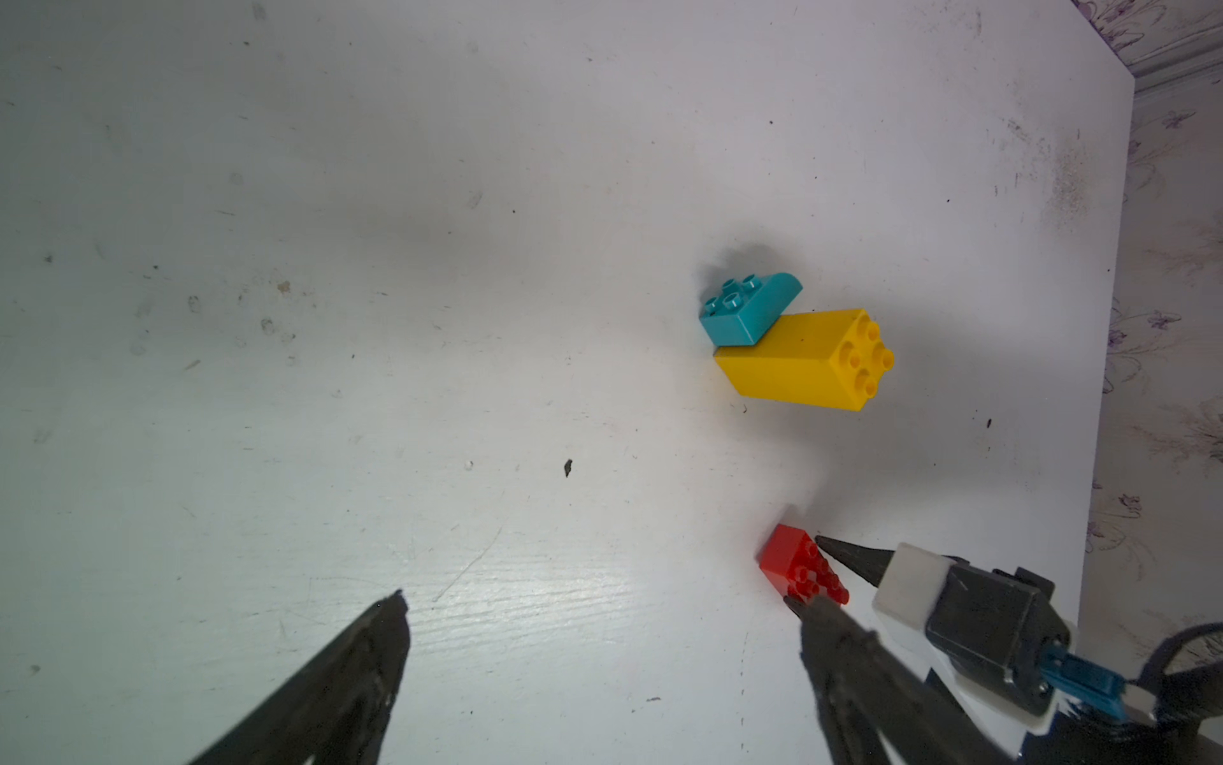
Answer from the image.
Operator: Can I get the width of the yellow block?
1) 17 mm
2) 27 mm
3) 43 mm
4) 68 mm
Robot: 3
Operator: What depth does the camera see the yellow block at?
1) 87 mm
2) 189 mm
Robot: 2
